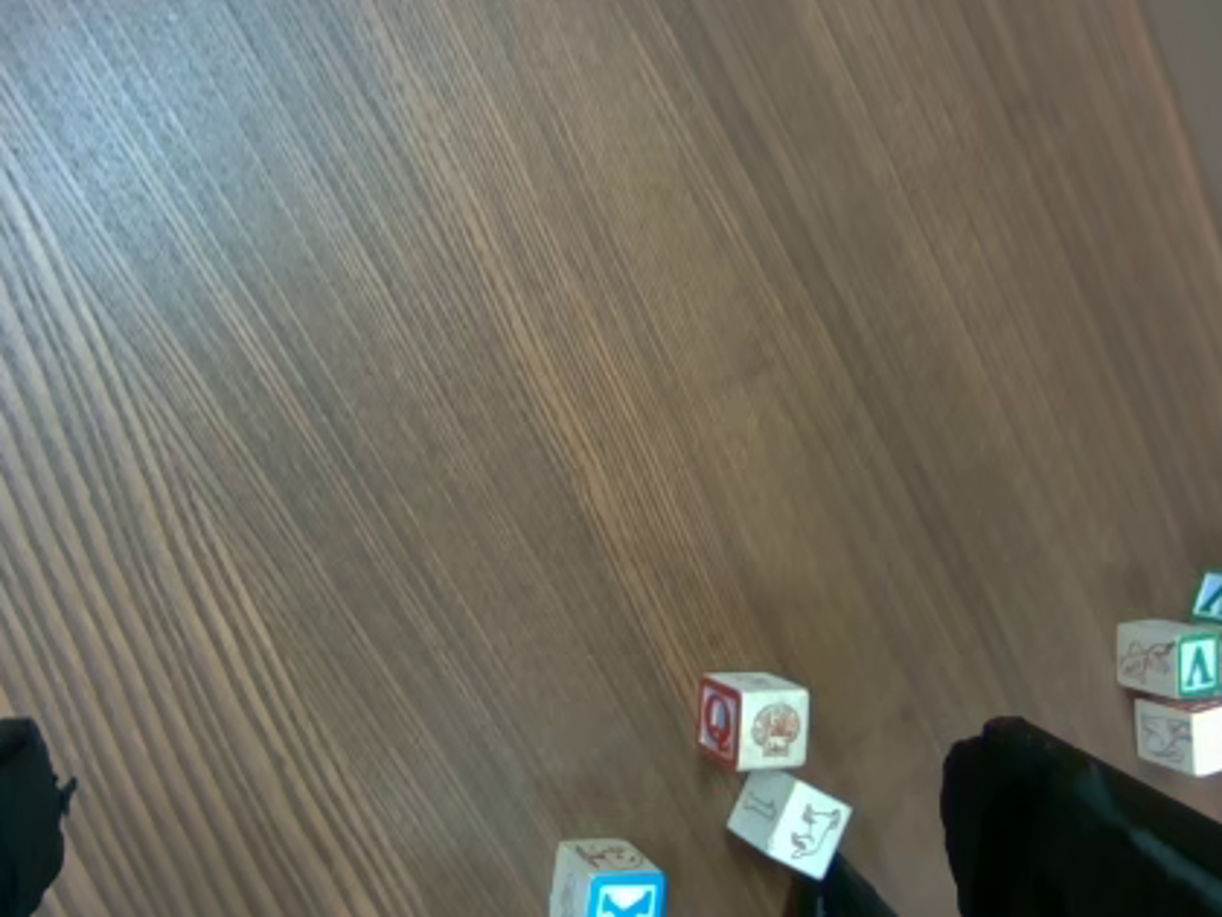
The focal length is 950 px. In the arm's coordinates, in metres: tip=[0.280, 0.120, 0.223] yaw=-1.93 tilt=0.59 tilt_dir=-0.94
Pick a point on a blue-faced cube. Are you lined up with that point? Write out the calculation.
Blue-faced cube: at (609, 895)
Spot straight below the gripper: (269, 549)
Gap right in the image ≈ 0.114 m
Gap up in the image ≈ -0.121 m
Image right, in the arm's axes = (cos(yaw), sin(yaw)) = (cos(-1.93), sin(-1.93)) = (-0.352, -0.936)
Image up, in the arm's axes = (-sin(yaw), cos(yaw)) = (0.936, -0.352)
Move = gap right × image right + gap up × image up = 0.114 × (-0.352, -0.936) + (-0.121) × (0.936, -0.352) = (-0.153, -0.064) m
Goal = tip + move = (0.280, 0.120) + (-0.153, -0.064) = (0.127, 0.056) m
Length of the move = √((-0.153)² + (-0.064)²) = 0.166 m
Lined up (within 0.02 m)? 0.166 ≥ 0.02, so no
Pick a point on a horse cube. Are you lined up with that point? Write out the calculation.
Horse cube: at (789, 816)
Spot straight below the gripper: (269, 549)
Gap right in the image ≈ 0.188 m
Gap up in the image ≈ -0.102 m
Image right, in the arm's axes = (cos(yaw), sin(yaw)) = (cos(-1.93), sin(-1.93)) = (-0.352, -0.936)
Image up, in the arm's axes = (-sin(yaw), cos(yaw)) = (0.936, -0.352)
Move = gap right × image right + gap up × image up = 0.188 × (-0.352, -0.936) + (-0.102) × (0.936, -0.352) = (-0.162, -0.140) m
Goal = tip + move = (0.280, 0.120) + (-0.162, -0.140) = (0.118, -0.020) m
Length of the move = √((-0.162)² + (-0.140)²) = 0.214 m
Lined up (within 0.02 m)? 0.214 ≥ 0.02, so no
